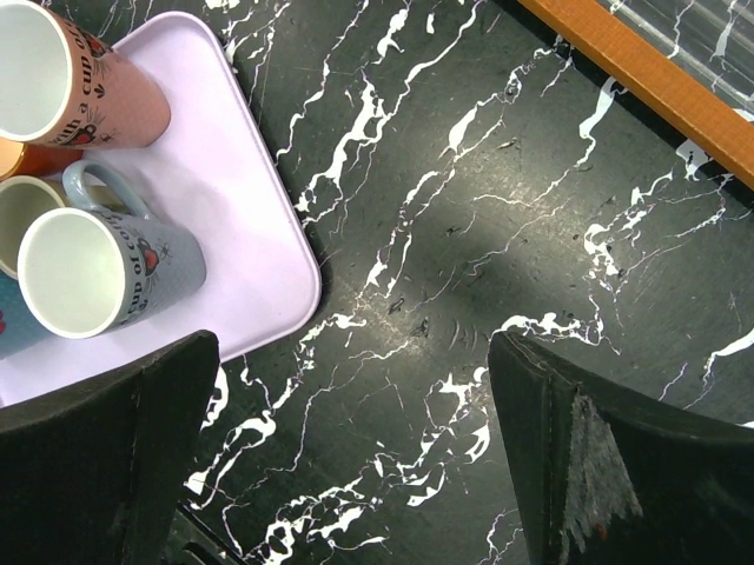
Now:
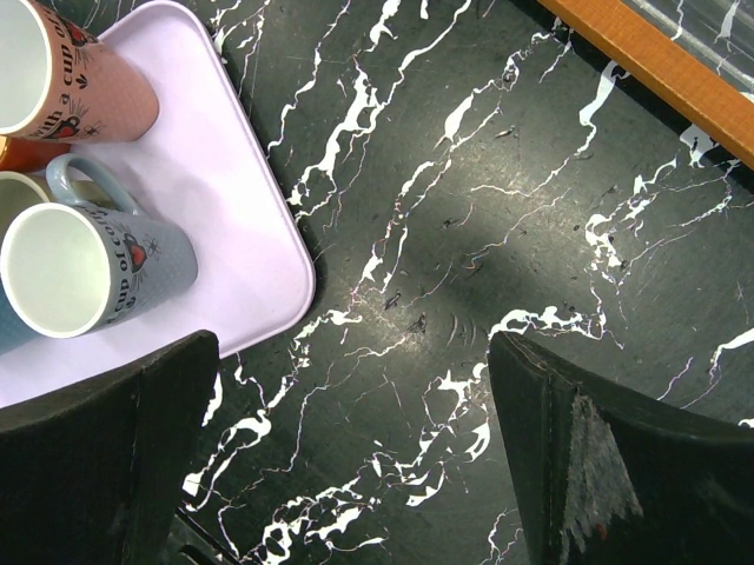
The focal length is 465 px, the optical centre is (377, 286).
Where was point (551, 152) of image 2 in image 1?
[552, 163]
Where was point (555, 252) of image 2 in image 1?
[555, 260]
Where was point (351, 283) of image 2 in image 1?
[356, 287]
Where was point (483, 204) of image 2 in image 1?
[485, 213]
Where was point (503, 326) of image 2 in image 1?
[504, 330]
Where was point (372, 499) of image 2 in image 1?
[374, 499]
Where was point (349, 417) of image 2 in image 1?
[352, 418]
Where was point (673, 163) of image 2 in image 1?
[669, 175]
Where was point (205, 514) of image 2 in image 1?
[210, 513]
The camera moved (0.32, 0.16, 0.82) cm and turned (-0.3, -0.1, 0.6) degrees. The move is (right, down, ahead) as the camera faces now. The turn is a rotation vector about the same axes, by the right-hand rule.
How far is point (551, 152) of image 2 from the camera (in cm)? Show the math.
In image 1: (552, 163)
Lens distortion: small
Without the rotation = (552, 163) rotated by (0.3, 0.1, -0.6) degrees = (552, 158)
Parallax in y = 158 - 152 = 6 px, too small to triangulate
Estimated depth ≈ 25.7 cm
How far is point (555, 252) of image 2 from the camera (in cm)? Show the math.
In image 1: (555, 260)
Lens distortion: small
Without the rotation = (555, 260) rotated by (0.3, 0.1, -0.6) degrees = (556, 256)
Parallax in y = 256 - 252 = 4 px, too small to triangulate
Estimated depth ≈ 26.4 cm
